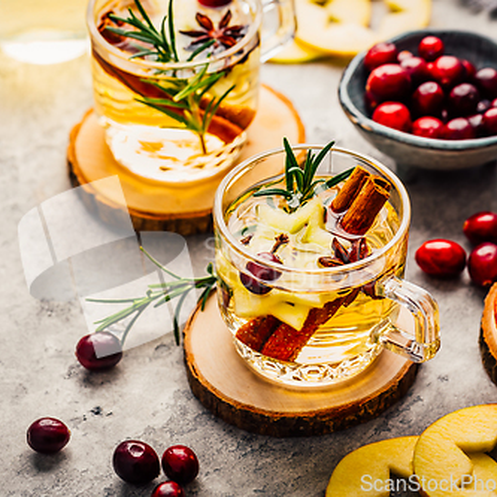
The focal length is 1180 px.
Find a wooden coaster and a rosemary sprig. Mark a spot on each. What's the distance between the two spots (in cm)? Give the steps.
Wooden coaster: pixel (169, 197), depth ~ 56.8 cm
Rosemary sprig: pixel (158, 299), depth ~ 53.6 cm
Difference in the image plane ~ 4.8 cm
Depth difference = 56.8 - 53.6 = 3.2 cm
Distance = sqrt(difference in the image plane**2 + depth difference**2) = sqrt(4.8**2 + 3.2**2) = 5.8 cm
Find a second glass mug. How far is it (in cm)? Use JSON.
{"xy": [321, 282], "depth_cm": 44.6}
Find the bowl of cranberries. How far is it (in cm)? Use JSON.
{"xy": [441, 97], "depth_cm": 56.6}
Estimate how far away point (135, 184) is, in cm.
57.6
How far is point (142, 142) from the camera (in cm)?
55.2
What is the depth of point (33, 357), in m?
0.525
